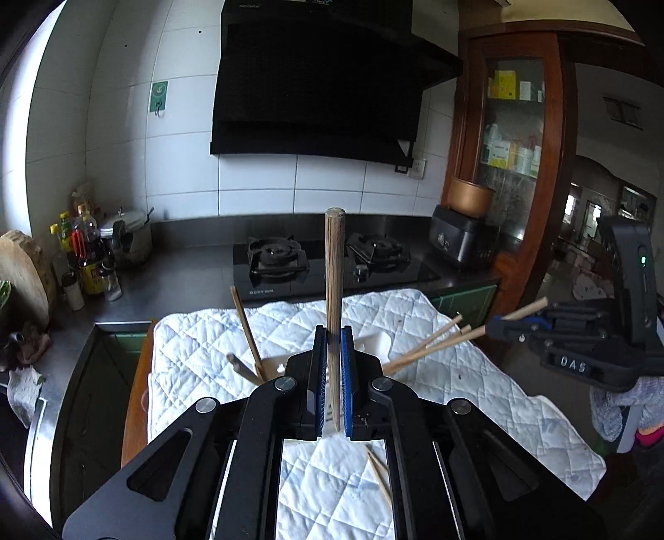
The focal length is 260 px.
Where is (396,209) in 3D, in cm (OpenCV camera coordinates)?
(32.2, -31.0, 128.5)

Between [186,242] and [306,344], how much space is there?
75.2cm

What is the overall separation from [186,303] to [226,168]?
0.576 meters

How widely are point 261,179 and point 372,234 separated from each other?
59.4 centimetres

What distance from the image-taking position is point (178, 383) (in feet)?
1.207

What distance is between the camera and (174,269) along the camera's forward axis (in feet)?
2.527

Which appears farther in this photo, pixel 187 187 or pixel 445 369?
pixel 187 187

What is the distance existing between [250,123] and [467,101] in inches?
44.12

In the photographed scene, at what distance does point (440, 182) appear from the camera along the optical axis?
1.309 metres

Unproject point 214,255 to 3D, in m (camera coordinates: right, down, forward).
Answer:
(-0.465, -0.051, 0.910)

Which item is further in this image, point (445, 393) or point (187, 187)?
point (187, 187)

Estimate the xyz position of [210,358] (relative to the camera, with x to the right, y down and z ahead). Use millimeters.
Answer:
(-248, 179, 443)

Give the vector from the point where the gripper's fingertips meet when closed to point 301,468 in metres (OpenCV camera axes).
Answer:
(-0.048, 0.248, 0.149)

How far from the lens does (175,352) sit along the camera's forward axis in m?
0.432

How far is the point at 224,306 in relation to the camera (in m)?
0.640

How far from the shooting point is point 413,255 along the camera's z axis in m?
1.105

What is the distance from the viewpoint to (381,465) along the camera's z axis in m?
0.286

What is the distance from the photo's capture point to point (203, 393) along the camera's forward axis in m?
0.368

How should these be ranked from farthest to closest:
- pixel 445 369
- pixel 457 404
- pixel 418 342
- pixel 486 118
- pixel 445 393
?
pixel 486 118 > pixel 418 342 > pixel 445 369 > pixel 445 393 > pixel 457 404

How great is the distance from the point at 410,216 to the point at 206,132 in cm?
107.2

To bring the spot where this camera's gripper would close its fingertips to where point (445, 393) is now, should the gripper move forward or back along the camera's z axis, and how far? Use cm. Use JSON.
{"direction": "forward", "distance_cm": 29.4}

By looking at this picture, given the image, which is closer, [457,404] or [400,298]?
[457,404]

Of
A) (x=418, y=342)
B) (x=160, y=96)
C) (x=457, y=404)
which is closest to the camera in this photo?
(x=457, y=404)

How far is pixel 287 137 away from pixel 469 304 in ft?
3.313

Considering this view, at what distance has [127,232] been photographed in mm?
649

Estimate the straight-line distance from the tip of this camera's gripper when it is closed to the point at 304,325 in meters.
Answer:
0.463

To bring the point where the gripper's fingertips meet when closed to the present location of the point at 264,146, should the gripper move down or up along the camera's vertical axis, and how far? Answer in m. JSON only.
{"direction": "up", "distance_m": 0.500}
